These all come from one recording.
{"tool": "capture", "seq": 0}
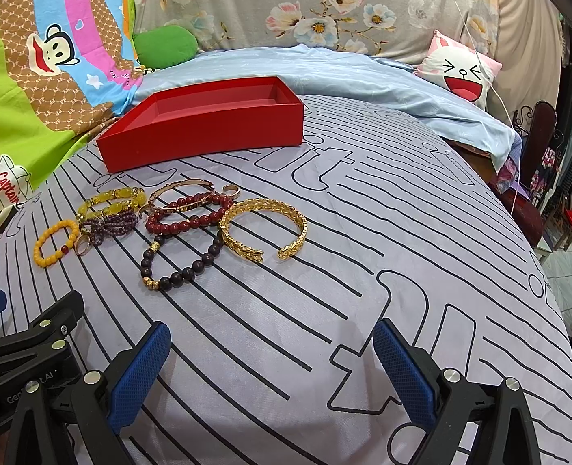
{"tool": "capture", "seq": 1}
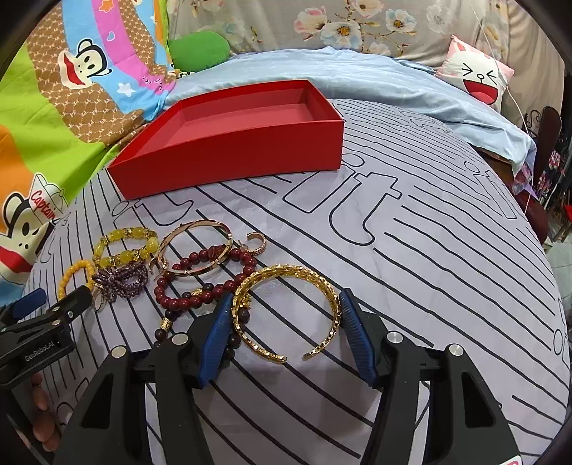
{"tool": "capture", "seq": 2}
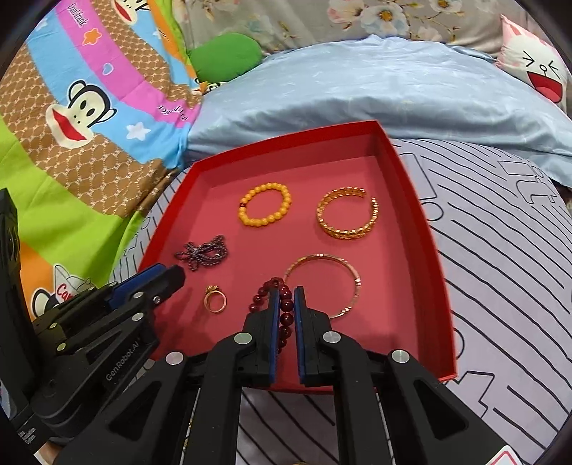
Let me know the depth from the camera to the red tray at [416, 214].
12.9 cm
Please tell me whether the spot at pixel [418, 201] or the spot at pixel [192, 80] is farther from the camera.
the spot at pixel [192, 80]
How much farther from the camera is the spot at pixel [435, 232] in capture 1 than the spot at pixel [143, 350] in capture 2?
7.4 cm
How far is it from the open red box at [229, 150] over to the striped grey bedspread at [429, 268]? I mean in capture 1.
18.1 cm
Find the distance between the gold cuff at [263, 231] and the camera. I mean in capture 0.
18.0 cm
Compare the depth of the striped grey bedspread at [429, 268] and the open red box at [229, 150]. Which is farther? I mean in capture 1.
the open red box
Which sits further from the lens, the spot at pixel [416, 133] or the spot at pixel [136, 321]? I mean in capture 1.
the spot at pixel [416, 133]
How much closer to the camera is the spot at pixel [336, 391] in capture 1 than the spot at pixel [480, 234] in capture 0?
9.0 cm
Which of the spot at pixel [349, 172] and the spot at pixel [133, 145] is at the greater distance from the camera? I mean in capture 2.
the spot at pixel [133, 145]
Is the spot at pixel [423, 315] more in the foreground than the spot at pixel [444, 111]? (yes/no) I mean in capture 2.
yes
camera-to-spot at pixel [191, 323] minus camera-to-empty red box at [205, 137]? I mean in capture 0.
-12.0 cm
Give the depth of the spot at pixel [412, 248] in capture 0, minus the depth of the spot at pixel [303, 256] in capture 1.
2.4 cm
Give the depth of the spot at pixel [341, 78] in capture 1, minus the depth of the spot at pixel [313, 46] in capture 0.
-65.2 cm
